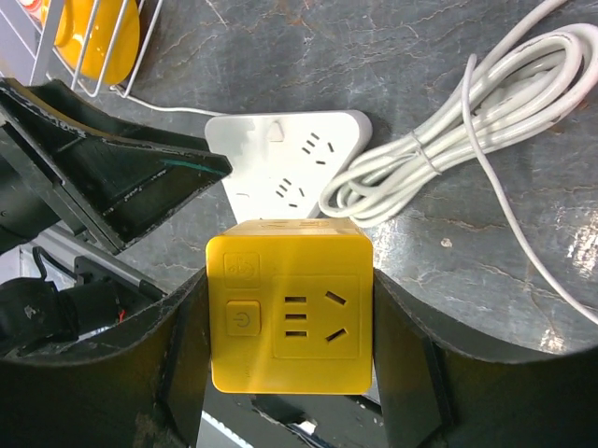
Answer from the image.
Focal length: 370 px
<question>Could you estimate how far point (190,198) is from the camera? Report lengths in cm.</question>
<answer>Estimated at 22.8cm.</answer>
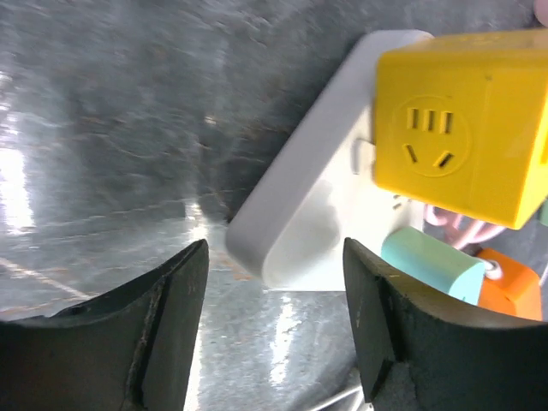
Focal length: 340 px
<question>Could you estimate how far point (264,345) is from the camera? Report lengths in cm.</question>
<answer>Estimated at 22.6cm.</answer>
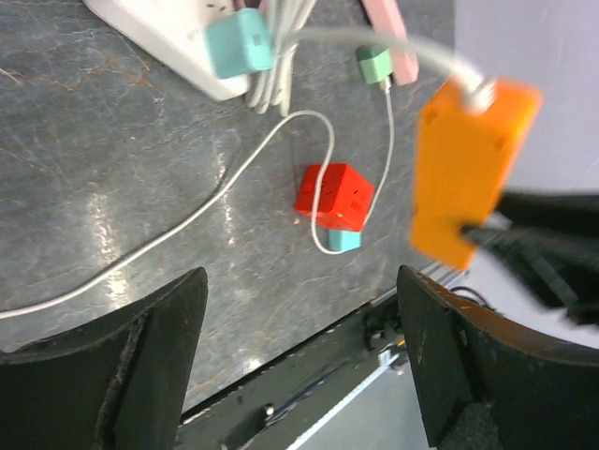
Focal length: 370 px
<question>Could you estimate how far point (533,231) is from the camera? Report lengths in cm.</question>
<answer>Estimated at 22.2cm.</answer>
